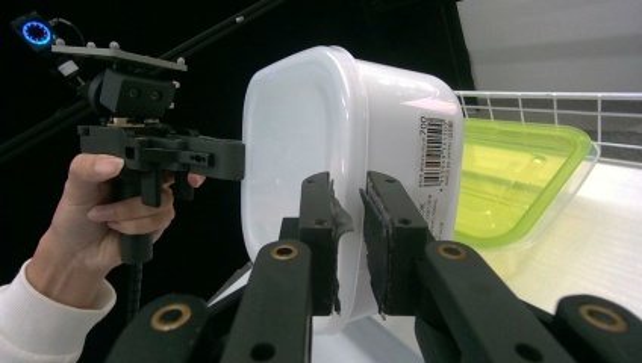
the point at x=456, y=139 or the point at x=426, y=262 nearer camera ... The point at x=426, y=262.
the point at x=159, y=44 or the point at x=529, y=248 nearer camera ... The point at x=529, y=248.
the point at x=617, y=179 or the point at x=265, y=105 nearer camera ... The point at x=265, y=105.
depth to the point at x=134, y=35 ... 95.7 cm.
